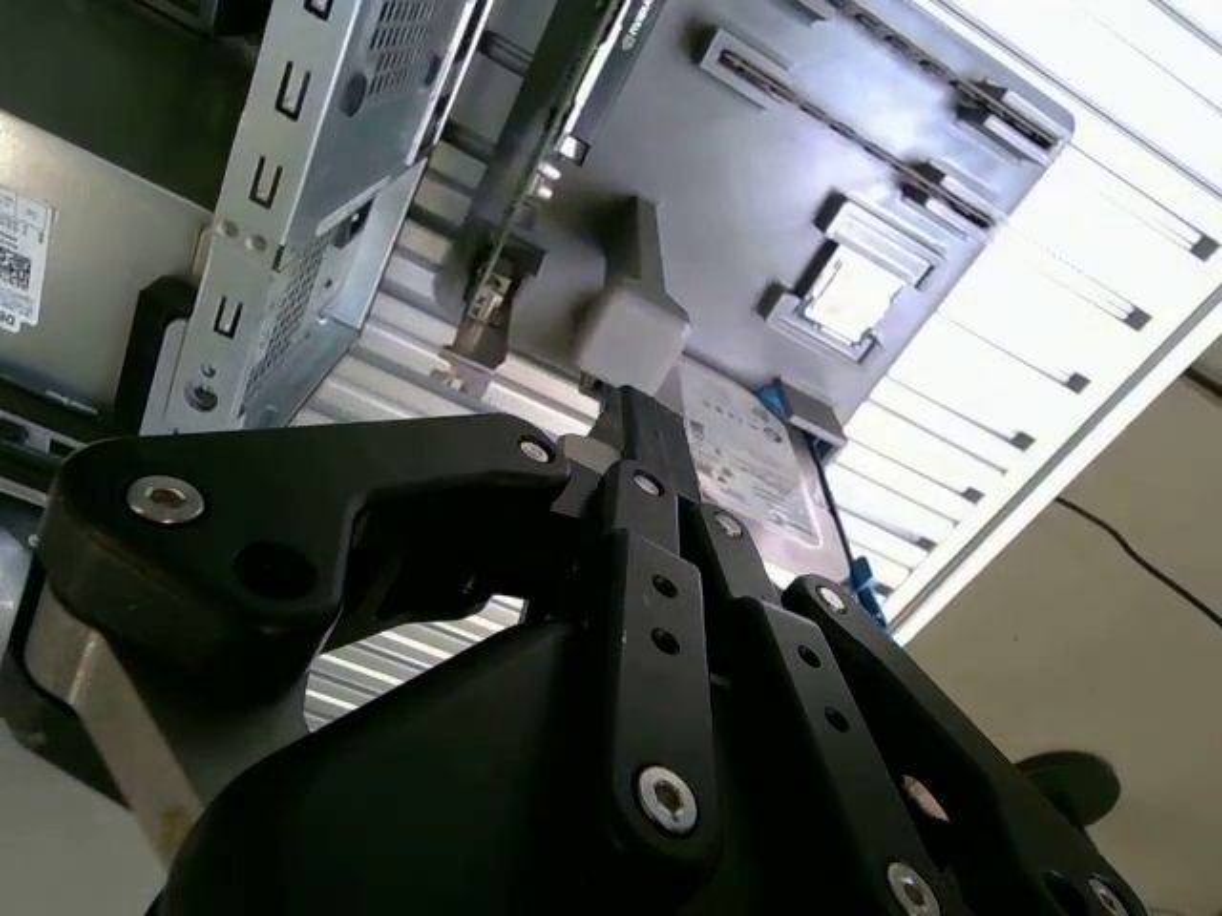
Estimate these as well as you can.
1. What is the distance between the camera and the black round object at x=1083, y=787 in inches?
71.7
